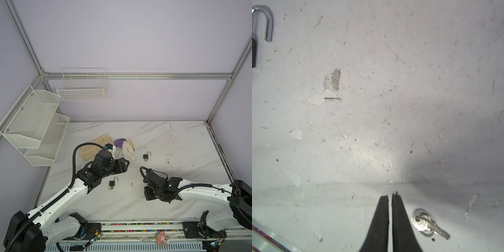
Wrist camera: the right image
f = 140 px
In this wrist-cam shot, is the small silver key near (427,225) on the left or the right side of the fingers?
Right
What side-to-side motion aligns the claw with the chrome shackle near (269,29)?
11.8 centimetres to the left
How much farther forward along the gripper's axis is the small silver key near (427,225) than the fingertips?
0.7 centimetres
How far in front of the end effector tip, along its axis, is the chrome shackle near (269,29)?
10.5 centimetres
